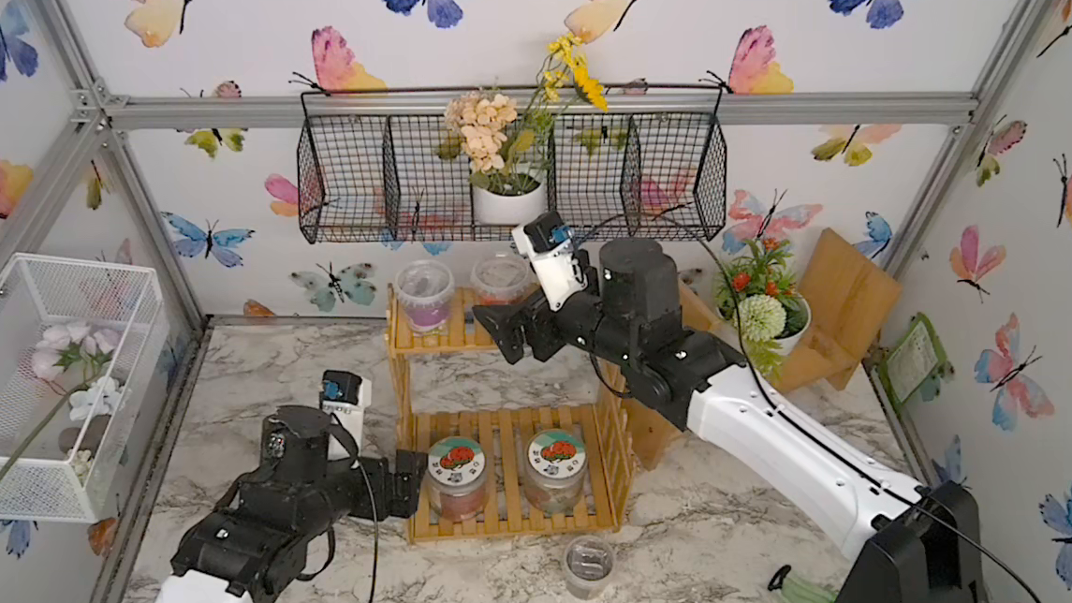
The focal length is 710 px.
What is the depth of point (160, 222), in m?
1.11
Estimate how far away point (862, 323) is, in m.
1.04
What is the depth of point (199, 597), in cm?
51.0
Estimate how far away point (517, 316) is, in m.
0.72
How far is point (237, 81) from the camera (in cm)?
95.0
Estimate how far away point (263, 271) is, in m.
1.19
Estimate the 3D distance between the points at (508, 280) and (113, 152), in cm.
61.4
